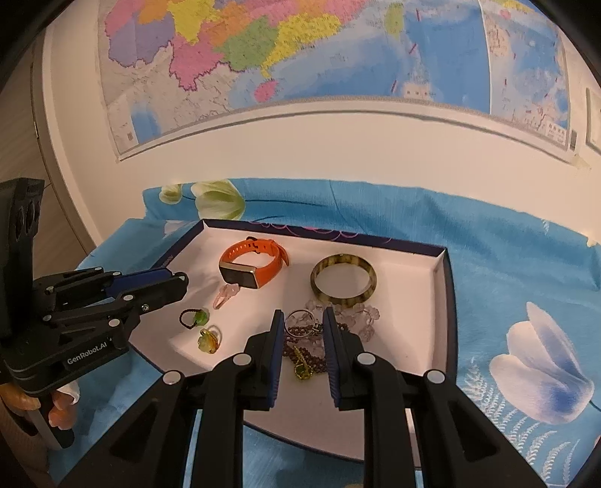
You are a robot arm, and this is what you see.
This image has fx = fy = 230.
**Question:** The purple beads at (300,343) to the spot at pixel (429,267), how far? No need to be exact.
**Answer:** The direct distance between the purple beads at (300,343) and the spot at pixel (429,267) works out to 145 mm.

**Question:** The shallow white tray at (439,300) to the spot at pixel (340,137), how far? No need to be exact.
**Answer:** The direct distance between the shallow white tray at (439,300) and the spot at pixel (340,137) works out to 215 mm.

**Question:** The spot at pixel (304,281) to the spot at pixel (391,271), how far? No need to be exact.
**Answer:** The direct distance between the spot at pixel (304,281) and the spot at pixel (391,271) works out to 86 mm.

